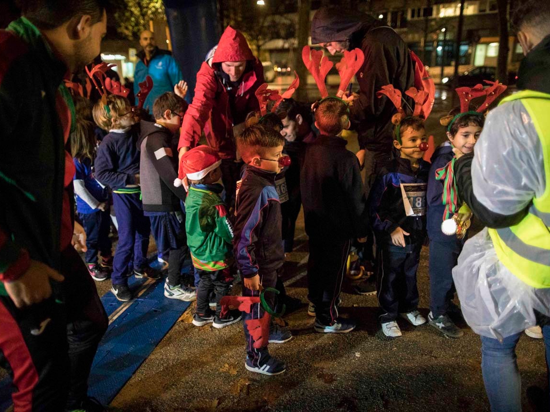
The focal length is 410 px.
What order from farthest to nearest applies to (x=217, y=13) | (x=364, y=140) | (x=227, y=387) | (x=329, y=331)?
1. (x=217, y=13)
2. (x=364, y=140)
3. (x=329, y=331)
4. (x=227, y=387)

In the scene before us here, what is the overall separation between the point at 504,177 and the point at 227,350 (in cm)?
220

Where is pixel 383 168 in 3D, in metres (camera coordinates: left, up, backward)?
(-0.79, 0.28, -2.96)

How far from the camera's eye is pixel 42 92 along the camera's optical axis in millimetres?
1545

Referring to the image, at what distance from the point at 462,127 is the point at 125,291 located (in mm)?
3073

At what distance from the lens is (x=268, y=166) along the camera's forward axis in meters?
2.58

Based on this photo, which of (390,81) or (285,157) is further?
(390,81)

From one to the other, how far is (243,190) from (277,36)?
34.0 meters

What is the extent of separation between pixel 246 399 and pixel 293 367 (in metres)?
0.41

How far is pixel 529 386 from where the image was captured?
2430 mm

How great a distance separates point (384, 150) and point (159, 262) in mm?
2628

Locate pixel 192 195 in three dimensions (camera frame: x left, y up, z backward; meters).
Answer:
(0.58, 0.08, -2.89)

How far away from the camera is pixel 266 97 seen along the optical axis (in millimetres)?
3406

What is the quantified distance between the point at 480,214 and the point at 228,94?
2576 millimetres

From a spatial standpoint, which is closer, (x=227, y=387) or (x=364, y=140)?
(x=227, y=387)

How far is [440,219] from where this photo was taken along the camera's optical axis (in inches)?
111

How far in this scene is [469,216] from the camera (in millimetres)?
2388

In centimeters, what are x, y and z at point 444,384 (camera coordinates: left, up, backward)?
(-106, -111, -251)

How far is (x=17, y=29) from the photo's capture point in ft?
5.06

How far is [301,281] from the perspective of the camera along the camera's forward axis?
156 inches

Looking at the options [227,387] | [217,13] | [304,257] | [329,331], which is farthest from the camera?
[217,13]

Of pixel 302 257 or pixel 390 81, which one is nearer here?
pixel 390 81

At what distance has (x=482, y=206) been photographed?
1653 mm
